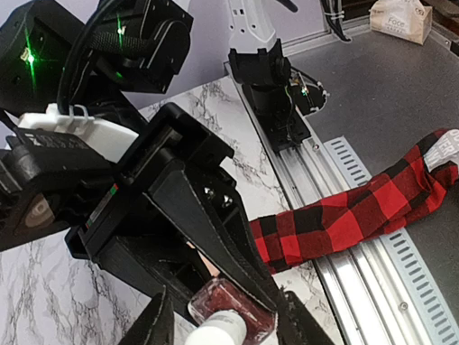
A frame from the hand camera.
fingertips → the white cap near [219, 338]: 1.6 cm
